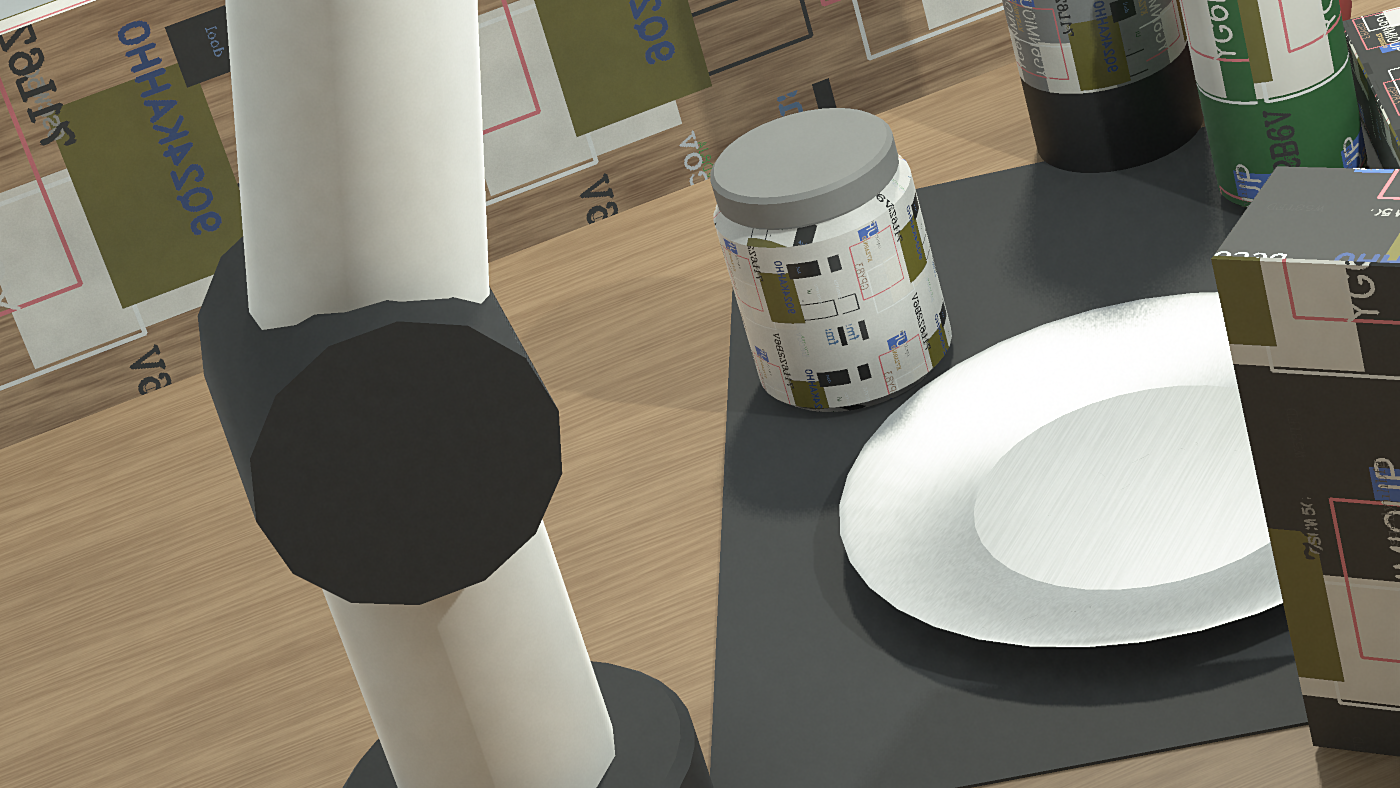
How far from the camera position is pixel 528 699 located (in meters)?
1.126

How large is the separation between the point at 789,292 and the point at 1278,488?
0.326 m

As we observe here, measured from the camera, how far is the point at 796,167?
135.9cm

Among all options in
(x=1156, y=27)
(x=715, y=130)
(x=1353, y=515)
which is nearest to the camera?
(x=1353, y=515)

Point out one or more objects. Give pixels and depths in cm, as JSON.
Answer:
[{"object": "plate", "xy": [1071, 486], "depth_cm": 129.5}]

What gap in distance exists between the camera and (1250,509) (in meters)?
1.252

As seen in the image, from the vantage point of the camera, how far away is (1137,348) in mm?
1354

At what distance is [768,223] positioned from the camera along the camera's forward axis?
134.8 centimetres

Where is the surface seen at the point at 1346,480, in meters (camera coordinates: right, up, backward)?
(0.201, -0.027, -1.062)

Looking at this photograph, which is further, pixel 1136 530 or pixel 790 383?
pixel 790 383

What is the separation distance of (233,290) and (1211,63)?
48.3 cm

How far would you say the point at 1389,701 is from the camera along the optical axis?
110.5 cm

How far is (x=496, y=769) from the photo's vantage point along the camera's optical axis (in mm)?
1133

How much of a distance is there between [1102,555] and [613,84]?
57.0 centimetres

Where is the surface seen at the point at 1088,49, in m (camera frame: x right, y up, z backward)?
(0.168, 0.149, -1.476)

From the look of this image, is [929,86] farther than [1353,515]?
Yes

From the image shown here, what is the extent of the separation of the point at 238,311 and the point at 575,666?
16.6 cm

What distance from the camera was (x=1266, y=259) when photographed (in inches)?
40.53
